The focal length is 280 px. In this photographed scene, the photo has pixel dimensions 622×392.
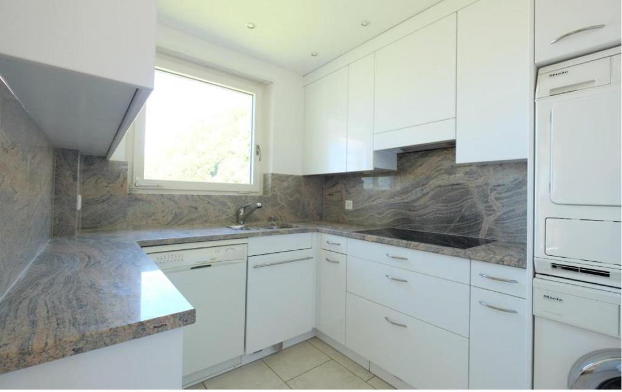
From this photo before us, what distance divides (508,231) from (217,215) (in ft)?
7.12

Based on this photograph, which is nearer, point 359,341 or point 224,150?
point 359,341

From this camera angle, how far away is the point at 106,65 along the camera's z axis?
0.54 m

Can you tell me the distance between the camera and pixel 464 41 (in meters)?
1.71

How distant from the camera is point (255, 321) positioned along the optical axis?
196 centimetres

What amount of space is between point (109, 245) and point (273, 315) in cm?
118

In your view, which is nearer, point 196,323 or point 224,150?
point 196,323

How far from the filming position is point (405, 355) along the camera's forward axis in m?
1.66

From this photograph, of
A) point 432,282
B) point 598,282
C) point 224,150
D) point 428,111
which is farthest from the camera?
point 224,150

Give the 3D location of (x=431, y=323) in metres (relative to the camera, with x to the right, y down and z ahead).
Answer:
(0.67, 0.70, 1.54)

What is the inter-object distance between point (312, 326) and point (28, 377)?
2.01 m

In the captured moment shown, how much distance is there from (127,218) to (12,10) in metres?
1.81

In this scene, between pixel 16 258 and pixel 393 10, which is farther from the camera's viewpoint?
pixel 393 10

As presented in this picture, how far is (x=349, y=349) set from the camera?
2.07 meters

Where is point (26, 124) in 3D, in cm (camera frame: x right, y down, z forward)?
(-87, -22, 85)

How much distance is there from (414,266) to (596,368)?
0.79 meters

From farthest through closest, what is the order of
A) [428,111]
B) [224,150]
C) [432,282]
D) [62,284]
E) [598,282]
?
[224,150]
[428,111]
[432,282]
[598,282]
[62,284]

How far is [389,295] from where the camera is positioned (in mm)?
1753

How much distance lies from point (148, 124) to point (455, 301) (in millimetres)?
2404

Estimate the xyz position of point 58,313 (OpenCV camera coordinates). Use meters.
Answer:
(-0.53, 0.25, 0.59)

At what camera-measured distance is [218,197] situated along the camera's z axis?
2.43 m

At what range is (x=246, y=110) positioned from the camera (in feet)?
8.91

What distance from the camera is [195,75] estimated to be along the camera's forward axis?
2357 millimetres
